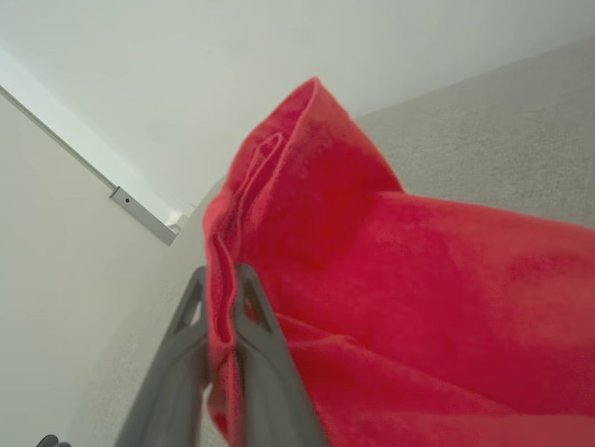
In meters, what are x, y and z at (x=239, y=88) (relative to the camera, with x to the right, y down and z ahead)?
(-0.101, -0.229, 0.670)

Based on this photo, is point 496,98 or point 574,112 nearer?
point 574,112

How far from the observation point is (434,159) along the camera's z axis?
12.02 inches

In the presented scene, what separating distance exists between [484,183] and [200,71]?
565 mm

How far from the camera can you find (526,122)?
0.899 ft

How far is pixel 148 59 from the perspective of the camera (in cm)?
69.8

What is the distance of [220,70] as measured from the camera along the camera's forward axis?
66.1 centimetres

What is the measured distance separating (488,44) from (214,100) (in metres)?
0.430

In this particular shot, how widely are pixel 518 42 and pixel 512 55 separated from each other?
0.54 inches

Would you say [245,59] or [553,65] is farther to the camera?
[245,59]

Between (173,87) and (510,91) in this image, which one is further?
(173,87)

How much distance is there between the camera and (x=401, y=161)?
33.4cm

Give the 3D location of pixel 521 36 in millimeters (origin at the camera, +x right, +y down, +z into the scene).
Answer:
(241, -201, 469)

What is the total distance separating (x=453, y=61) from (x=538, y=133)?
296mm

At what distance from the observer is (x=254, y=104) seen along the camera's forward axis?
2.232ft

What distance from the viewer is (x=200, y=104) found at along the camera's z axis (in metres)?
0.727

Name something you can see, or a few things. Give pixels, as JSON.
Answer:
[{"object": "garment", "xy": [478, 306]}]

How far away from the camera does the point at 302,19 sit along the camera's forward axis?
0.550m
